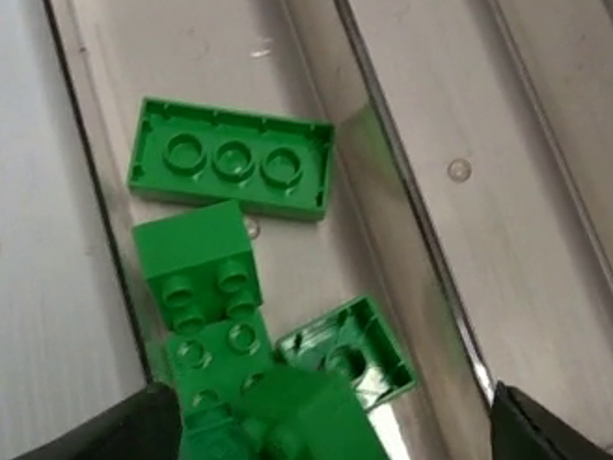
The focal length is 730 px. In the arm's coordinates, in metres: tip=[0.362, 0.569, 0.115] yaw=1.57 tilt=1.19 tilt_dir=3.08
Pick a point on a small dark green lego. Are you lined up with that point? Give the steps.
Small dark green lego: pixel (349, 343)
Where the gripper would land if it went straight down: (314, 432)
Error right in the image: about 0.012 m
Error up in the image: about 0.031 m
Image right, in the arm's axes = (cos(yaw), sin(yaw)) = (cos(1.57), sin(1.57)) = (0.001, 1.000)
Image up, in the arm's axes = (-sin(yaw), cos(yaw)) = (-1.000, 0.001)
Move = error right * image right + error up * image up = 0.012 * (0.001, 1.000) + 0.031 * (-1.000, 0.001) = (-0.031, 0.012) m
Target = tip + move = (0.362, 0.569) + (-0.031, 0.012) = (0.331, 0.581) m
Distance to move = sqrt((-0.031)^2 + 0.012^2) = 0.033 m
Lined up (within 0.02 m)? 0.033 >= 0.02, so no
